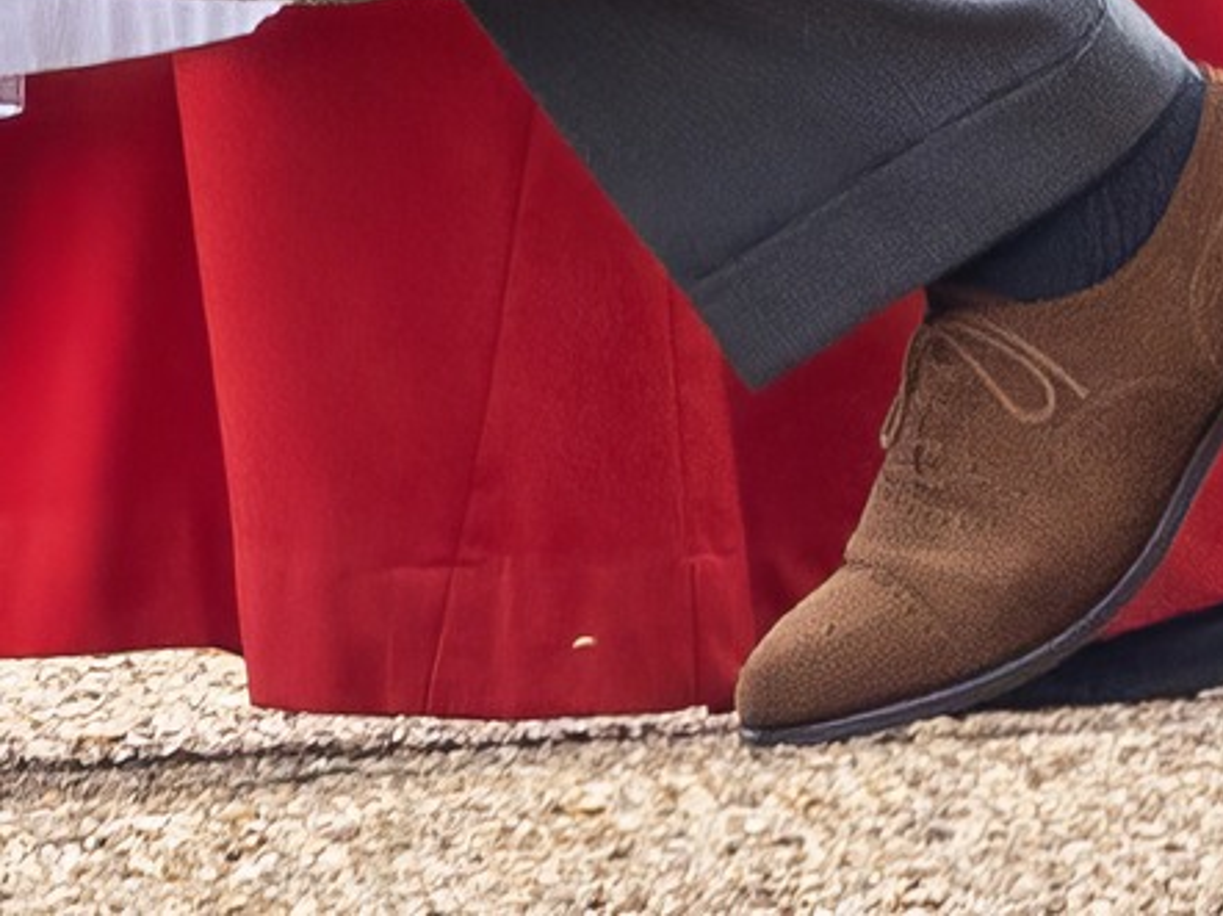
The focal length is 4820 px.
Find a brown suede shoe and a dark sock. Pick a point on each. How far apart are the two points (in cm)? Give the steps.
Brown suede shoe: at (1069, 435), depth ≈ 167.0 cm
Dark sock: at (1097, 217), depth ≈ 166.1 cm
Offset across the image ≈ 7.6 cm
Depth offset = 167.0 - 166.1 = 0.9 cm
Total distance = √(offset across the image² + depth offset²) = √(7.6² + 0.9²) = 7.7 cm
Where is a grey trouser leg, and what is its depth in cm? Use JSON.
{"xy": [839, 103], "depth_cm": 157.7}
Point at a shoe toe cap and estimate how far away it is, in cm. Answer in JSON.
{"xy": [845, 657], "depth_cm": 165.0}
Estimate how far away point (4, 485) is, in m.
1.924
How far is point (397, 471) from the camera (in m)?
1.860
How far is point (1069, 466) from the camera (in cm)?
166.9
